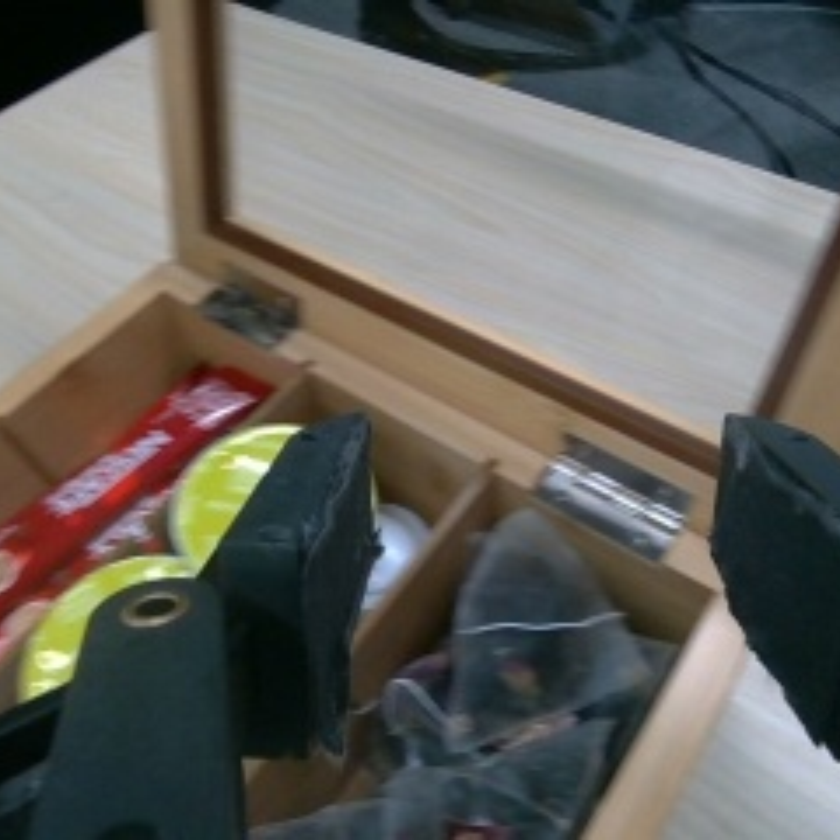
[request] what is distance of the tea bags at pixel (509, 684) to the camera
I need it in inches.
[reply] 7.3
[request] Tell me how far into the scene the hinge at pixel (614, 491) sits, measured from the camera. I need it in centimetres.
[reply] 20.4
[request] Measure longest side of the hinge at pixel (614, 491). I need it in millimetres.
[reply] 39
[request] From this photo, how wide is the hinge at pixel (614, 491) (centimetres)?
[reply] 1.9
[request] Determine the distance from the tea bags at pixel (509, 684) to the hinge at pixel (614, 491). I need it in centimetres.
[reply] 5.7
